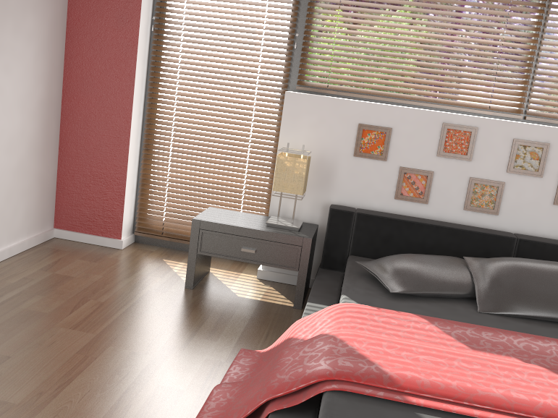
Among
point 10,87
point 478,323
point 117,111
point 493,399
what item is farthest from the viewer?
point 117,111

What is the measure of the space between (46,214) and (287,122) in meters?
1.75

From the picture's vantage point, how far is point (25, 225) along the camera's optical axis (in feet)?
13.2

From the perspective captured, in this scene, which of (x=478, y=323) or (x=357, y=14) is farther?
(x=357, y=14)

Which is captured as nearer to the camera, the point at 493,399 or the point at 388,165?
the point at 493,399

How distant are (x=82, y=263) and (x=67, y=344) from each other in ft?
3.88

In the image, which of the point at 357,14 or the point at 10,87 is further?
the point at 357,14

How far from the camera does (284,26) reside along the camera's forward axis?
13.5 ft

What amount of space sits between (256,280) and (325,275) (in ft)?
1.76

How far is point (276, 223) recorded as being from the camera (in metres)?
3.78

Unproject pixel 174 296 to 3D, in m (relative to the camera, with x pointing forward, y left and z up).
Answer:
(3.61, 0.59, -0.49)

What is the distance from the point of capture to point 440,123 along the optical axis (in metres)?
3.81

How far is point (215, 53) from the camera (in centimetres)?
423

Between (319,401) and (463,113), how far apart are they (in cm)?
245

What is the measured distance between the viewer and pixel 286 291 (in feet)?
13.0

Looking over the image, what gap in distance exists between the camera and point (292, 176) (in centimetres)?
370

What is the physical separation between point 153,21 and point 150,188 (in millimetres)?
1124

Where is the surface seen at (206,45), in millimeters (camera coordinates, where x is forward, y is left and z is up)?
(4274, 483, 1093)

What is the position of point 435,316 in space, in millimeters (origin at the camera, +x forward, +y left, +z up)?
(2942, -710, -489)

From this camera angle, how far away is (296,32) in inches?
163

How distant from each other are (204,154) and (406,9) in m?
1.59

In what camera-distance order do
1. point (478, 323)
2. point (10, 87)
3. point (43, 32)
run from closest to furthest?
point (478, 323) < point (10, 87) < point (43, 32)

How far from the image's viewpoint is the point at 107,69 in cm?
416
